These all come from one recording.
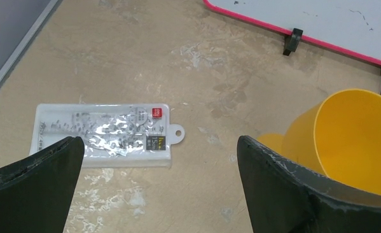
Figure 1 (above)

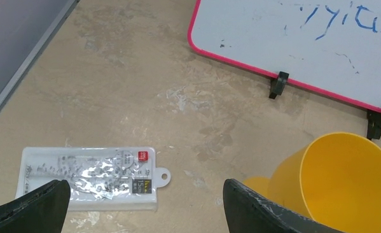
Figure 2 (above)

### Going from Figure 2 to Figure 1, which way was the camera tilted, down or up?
Down

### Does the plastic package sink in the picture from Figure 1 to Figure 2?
Yes

